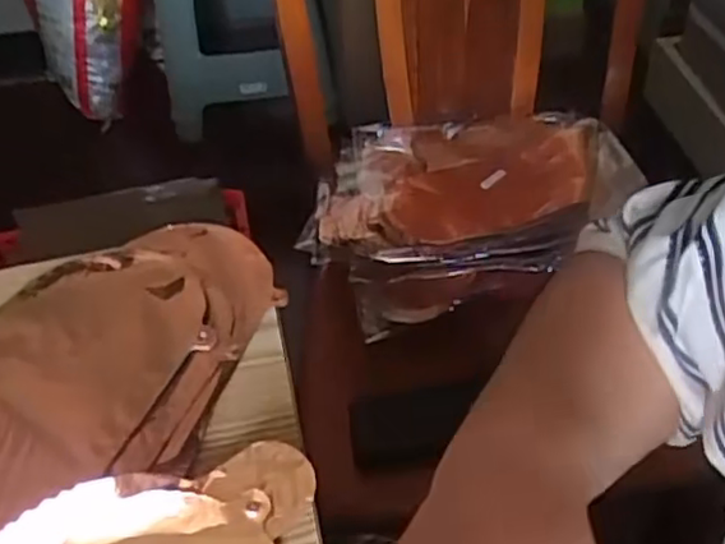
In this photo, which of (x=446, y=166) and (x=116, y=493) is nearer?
(x=116, y=493)

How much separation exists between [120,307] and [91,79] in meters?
1.828

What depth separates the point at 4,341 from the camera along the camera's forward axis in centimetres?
46.6

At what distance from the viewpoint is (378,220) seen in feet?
2.798

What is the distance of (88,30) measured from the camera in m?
2.126

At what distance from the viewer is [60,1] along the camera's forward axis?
84.27 inches

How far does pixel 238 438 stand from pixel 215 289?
116 millimetres

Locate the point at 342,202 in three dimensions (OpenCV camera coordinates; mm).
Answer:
(-21, -78, 916)

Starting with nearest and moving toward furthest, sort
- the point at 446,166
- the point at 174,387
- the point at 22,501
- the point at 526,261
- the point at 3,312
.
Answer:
the point at 22,501 → the point at 174,387 → the point at 3,312 → the point at 526,261 → the point at 446,166

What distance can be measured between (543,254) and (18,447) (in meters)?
0.557

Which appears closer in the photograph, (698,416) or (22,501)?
(698,416)

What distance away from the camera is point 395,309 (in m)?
0.861

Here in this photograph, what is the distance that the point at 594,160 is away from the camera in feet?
2.996

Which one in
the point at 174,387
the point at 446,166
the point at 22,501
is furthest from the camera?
the point at 446,166

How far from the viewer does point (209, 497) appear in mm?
364

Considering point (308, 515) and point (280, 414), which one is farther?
point (280, 414)

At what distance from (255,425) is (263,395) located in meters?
0.019

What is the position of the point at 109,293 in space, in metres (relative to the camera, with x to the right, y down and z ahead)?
(-0.150, 0.013, 0.497)

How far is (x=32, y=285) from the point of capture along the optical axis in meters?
0.499

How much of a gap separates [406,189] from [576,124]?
23.3 cm

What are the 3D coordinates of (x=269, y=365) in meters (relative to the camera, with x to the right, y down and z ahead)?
(-0.049, 0.050, 0.434)

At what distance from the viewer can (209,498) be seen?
14.29 inches

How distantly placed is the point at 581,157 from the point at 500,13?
0.686 ft
